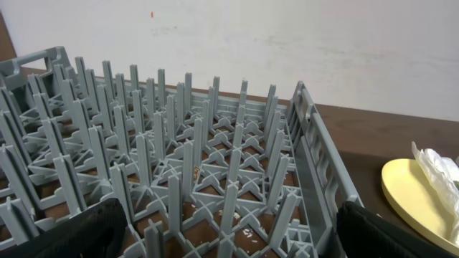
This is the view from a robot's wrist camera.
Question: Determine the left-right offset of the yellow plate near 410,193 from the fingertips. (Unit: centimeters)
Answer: Roughly 27.1 cm to the right.

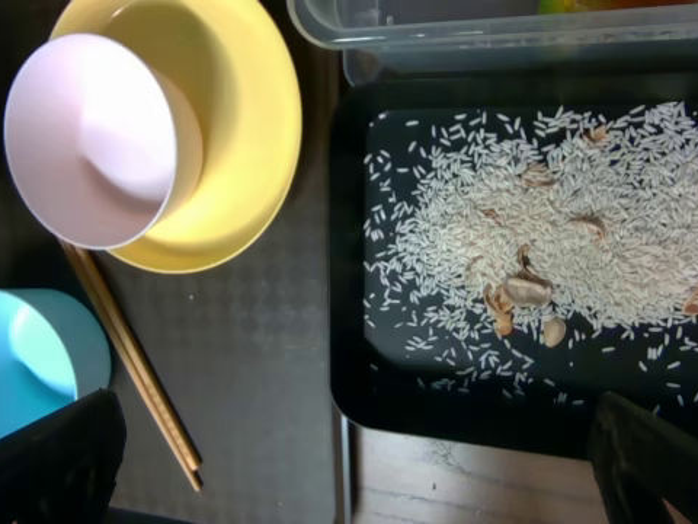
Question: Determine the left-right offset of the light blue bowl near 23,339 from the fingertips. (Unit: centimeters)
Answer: Roughly 26.0 cm to the left.

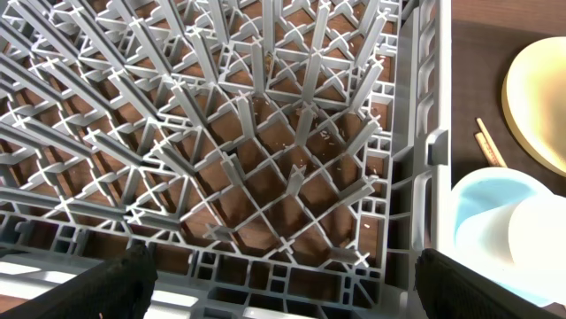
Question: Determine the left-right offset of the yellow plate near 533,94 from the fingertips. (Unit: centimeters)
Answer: Roughly 29.5 cm to the right.

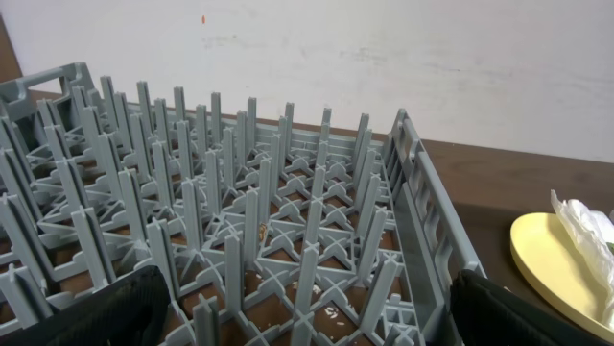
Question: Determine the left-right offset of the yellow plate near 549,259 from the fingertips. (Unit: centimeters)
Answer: Roughly 27.1 cm to the right.

